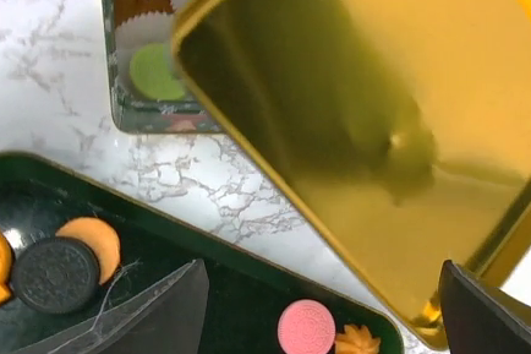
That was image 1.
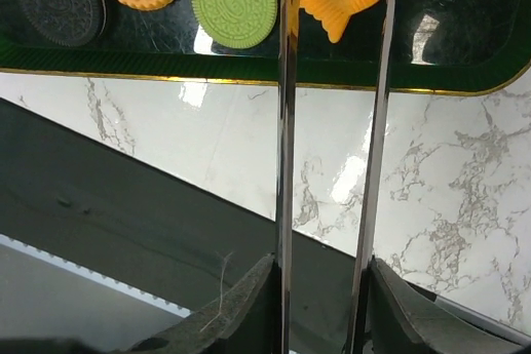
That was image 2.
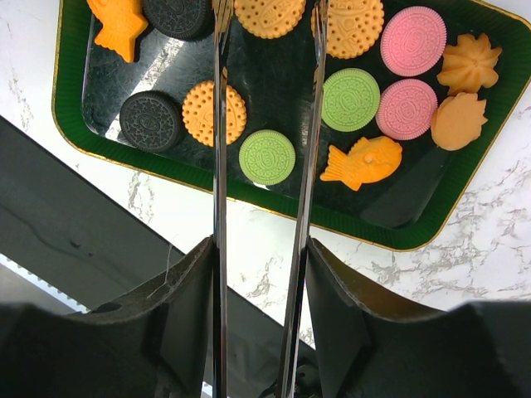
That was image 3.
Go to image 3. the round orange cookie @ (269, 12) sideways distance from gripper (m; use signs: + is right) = 0.007
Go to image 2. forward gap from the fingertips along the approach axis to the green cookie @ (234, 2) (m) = 0.131
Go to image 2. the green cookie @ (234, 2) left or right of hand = left
